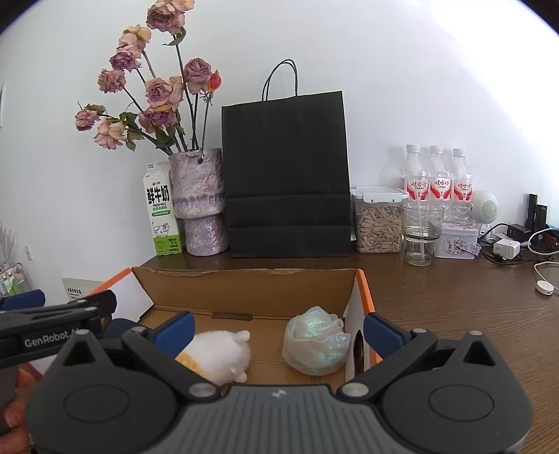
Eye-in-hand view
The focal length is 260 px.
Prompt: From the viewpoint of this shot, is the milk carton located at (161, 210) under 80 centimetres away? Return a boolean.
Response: True

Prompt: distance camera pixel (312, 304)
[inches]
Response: 12.3 inches.

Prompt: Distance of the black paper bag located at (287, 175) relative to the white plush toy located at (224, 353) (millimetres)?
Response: Estimated: 372 millimetres.

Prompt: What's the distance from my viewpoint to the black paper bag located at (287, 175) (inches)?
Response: Roughly 19.3 inches from the viewpoint.

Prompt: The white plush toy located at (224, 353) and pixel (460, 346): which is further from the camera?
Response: The white plush toy located at (224, 353) is further away.

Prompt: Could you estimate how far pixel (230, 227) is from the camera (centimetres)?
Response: I'd estimate 54.4 centimetres.

